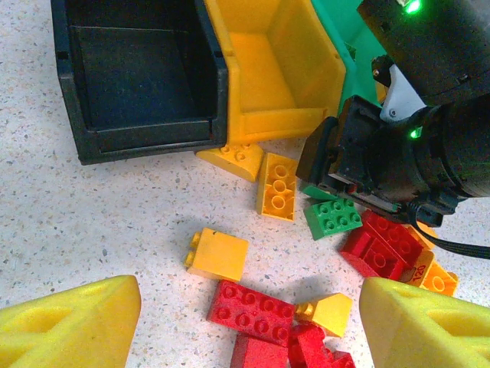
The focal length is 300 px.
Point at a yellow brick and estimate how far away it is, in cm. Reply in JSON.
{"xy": [217, 257], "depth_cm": 22.6}
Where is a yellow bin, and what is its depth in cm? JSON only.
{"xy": [286, 68], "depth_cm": 35.6}
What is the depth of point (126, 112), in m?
0.281
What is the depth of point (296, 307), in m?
0.255
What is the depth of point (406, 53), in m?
0.130
